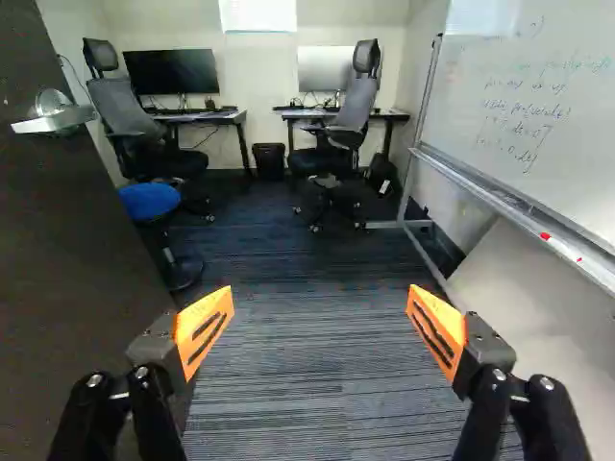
Estimate the distance between the camera and the blue stool near (150, 202). I need it in metres.
Answer:
1.05 m
How long is the monitor near (159, 71) at its longest point? I need it in metres.
Answer:
0.81 m
The whiteboard near (522, 106) vs the monitor near (159, 71), which is nearer the lens?
Answer:
the whiteboard
